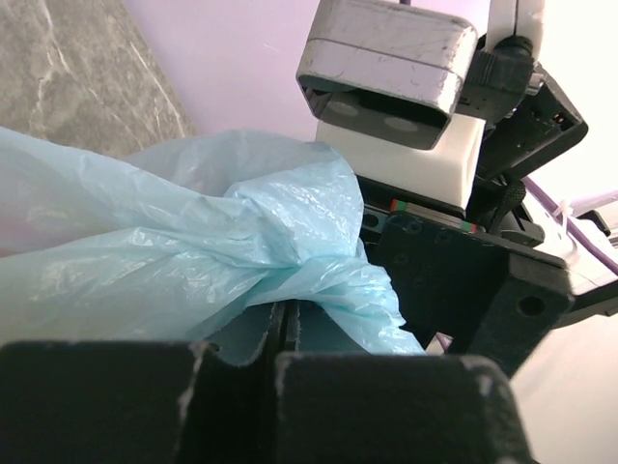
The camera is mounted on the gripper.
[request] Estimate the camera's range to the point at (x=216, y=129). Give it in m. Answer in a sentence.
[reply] From where the picture was taken, the point at (x=216, y=129) is about 0.618 m away.
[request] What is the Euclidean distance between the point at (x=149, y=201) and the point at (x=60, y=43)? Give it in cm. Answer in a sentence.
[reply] The Euclidean distance from the point at (x=149, y=201) to the point at (x=60, y=43) measures 30.9 cm.
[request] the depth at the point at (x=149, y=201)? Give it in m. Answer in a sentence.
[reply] Measured from the camera, the point at (x=149, y=201) is 0.117 m away.
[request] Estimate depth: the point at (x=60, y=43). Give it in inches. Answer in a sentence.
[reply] In camera coordinates, the point at (x=60, y=43) has a depth of 12.8 in.
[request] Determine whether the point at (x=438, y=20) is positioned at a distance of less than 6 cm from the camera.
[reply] No
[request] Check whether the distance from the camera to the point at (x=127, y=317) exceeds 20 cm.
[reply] No
